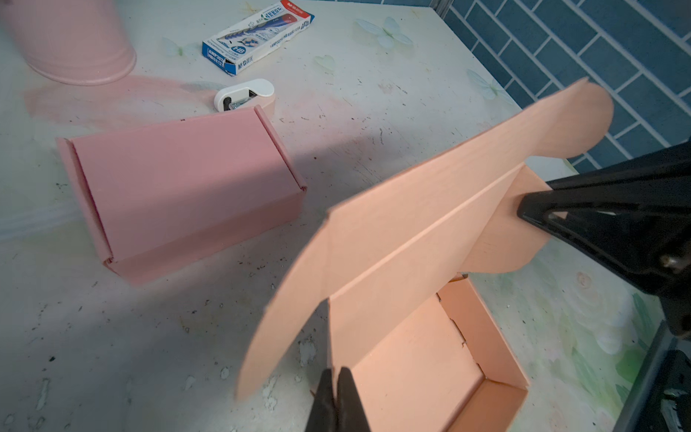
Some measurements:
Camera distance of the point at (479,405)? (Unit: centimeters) Its depth is about 21.8 cm.
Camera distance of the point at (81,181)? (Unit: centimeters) Its depth is about 17.0 cm.
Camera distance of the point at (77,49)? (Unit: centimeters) Its depth is about 23.2 cm.
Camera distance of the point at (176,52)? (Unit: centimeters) Its depth is about 31.4 cm.
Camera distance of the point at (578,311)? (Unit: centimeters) Its depth is about 33.8 cm.
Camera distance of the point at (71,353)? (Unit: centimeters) Its depth is about 15.5 cm.
